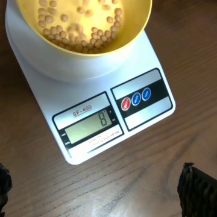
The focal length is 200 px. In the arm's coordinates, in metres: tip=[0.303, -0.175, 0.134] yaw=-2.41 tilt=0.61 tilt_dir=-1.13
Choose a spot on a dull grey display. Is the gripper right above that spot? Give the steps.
Dull grey display: pixel (90, 128)
Spot straight below the gripper: (73, 153)
Offset right in the picture ≈ 0.018 m
Offset up in the picture ≈ 0.029 m
Picture right, in the arm's axes = (cos(yaw), sin(yaw)) = (cos(-2.41), sin(-2.41)) = (-0.744, -0.668)
Picture up, in the arm's axes = (-sin(yaw), cos(yaw)) = (0.668, -0.744)
Move = offset right × picture right + offset up × picture up = 0.018 × (-0.744, -0.668) + 0.029 × (0.668, -0.744) = (0.006, -0.034) m
New position = tip + move = (0.303, -0.175) + (0.006, -0.034) = (0.309, -0.209) m
Length of the move = √(0.006² + (-0.034)²) = 0.035 m
Lined up (within 0.02 m)? 0.035 ≥ 0.02, so no
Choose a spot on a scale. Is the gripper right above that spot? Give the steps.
Scale: pixel (47, 96)
Spot straight below the gripper: (73, 153)
Offset right in the picture ≈ -0.030 m
Offset up in the picture ≈ 0.062 m
Picture right, in the arm's axes = (cos(yaw), sin(yaw)) = (cos(-2.41), sin(-2.41)) = (-0.744, -0.668)
Picture up, in the arm's axes = (-sin(yaw), cos(yaw)) = (0.668, -0.744)
Move = offset right × picture right + offset up × picture up = -0.030 × (-0.744, -0.668) + 0.062 × (0.668, -0.744) = (0.064, -0.026) m
New position = tip + move = (0.303, -0.175) + (0.064, -0.026) = (0.367, -0.201) m
Length of the move = √(0.064² + (-0.026)²) = 0.069 m
Lined up (within 0.02 m)? 0.069 ≥ 0.02, so no
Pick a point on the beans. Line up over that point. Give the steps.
Beans: pixel (77, 30)
Spot straight below the gripper: (73, 153)
Offset right in the picture ≈ -0.002 m
Offset up in the picture ≈ 0.127 m
Picture right, in the arm's axes = (cos(yaw), sin(yaw)) = (cos(-2.41), sin(-2.41)) = (-0.744, -0.668)
Picture up, in the arm's axes = (-sin(yaw), cos(yaw)) = (0.668, -0.744)
Move = offset right × picture right + offset up × picture up = -0.002 × (-0.744, -0.668) + 0.127 × (0.668, -0.744) = (0.086, -0.093) m
New position = tip + move = (0.303, -0.175) + (0.086, -0.093) = (0.389, -0.268) m
Length of the move = √(0.086² + (-0.093)²) = 0.127 m
Lined up already (within 0.02 m)? 0.127 ≥ 0.02, so no
